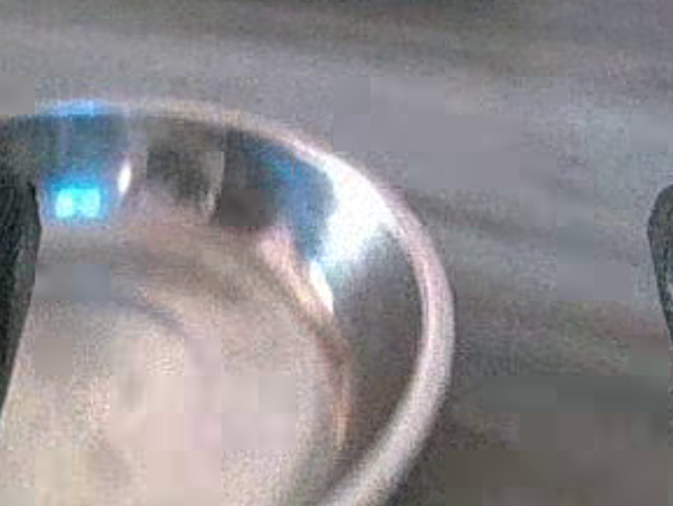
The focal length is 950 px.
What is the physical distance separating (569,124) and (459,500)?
0.508 ft

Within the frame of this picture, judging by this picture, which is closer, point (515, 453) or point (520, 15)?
point (515, 453)

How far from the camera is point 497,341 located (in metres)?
0.206

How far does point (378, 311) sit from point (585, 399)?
0.045 m

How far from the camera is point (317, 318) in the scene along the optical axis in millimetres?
209

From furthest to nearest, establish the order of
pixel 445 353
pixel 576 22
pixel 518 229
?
pixel 576 22 > pixel 518 229 > pixel 445 353

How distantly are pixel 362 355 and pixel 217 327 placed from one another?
0.033 m

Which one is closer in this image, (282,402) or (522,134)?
(282,402)

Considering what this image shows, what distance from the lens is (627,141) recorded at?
0.285 metres

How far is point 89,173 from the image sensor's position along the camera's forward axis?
0.758 ft

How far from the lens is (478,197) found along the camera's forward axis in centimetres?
25.5

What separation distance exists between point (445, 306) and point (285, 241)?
2.02 inches

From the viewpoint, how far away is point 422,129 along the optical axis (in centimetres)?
28.8

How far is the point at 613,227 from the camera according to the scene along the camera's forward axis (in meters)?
0.246

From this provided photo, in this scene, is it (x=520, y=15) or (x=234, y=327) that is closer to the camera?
(x=234, y=327)

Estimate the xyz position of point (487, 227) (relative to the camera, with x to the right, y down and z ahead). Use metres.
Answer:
(0.038, -0.007, 0.243)

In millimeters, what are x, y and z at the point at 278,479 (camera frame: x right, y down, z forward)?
(-11, 41, 174)

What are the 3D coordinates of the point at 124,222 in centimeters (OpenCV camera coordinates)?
(-5.2, -0.8, 23.1)

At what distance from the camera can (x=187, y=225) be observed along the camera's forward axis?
0.755ft

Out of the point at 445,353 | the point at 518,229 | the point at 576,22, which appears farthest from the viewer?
the point at 576,22

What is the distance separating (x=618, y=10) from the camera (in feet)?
1.232

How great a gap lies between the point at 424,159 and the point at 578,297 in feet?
0.227

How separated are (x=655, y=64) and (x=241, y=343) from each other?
0.205 metres
